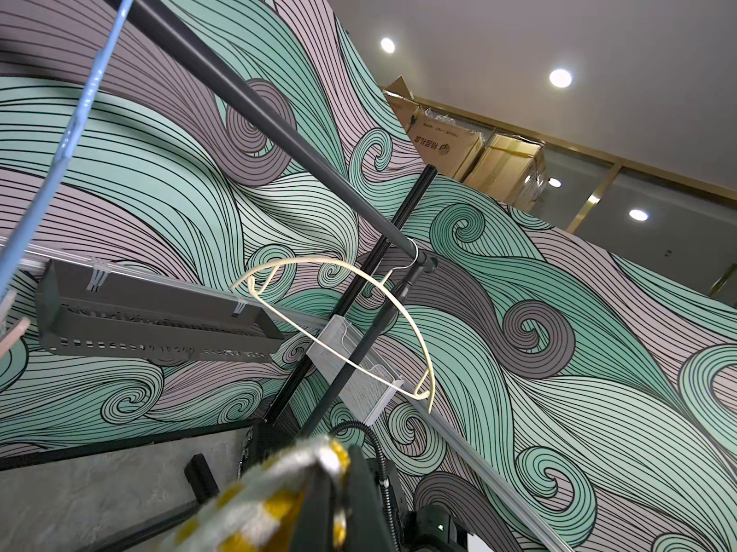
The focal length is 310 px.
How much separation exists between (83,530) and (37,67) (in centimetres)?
66.9

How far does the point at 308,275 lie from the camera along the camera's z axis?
0.850m

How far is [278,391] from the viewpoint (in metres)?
1.043

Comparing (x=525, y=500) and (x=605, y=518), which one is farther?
(x=525, y=500)

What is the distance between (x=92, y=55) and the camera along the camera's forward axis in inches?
14.29

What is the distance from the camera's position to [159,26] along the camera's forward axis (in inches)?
6.51

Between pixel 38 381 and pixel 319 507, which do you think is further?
pixel 38 381

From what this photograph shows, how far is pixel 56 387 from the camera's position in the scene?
20.45 inches

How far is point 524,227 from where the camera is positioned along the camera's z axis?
2.696 feet

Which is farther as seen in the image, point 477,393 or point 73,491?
point 477,393

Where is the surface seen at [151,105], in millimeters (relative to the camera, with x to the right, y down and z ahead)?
(-319, -235, 428)

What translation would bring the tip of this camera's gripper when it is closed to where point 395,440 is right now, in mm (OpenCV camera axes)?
(80, 378, 770)

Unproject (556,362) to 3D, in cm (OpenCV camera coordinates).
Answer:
(41.5, 18.2, 73.4)

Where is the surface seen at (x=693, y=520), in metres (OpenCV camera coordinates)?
(0.567, 0.402, 0.593)

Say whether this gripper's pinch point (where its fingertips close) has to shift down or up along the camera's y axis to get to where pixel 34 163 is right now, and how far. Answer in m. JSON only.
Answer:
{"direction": "up", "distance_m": 0.191}

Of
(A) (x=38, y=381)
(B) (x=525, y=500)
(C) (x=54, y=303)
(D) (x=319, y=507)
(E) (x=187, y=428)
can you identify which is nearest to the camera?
(D) (x=319, y=507)

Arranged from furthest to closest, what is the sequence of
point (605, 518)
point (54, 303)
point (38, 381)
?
point (605, 518) > point (38, 381) > point (54, 303)

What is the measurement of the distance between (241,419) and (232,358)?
0.485 m

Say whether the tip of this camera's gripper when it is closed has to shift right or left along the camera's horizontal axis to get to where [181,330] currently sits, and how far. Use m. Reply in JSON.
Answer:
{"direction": "left", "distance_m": 0.288}

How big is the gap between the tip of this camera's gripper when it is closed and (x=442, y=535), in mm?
426

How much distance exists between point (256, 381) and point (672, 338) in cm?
99.5

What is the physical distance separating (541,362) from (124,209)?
883 millimetres

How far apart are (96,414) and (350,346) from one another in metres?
0.605

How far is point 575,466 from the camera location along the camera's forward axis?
2.235 ft

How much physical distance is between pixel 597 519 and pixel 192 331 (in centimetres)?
83.8

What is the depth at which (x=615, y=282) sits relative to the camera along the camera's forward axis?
0.712 m

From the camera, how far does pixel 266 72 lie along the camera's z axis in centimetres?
51.7
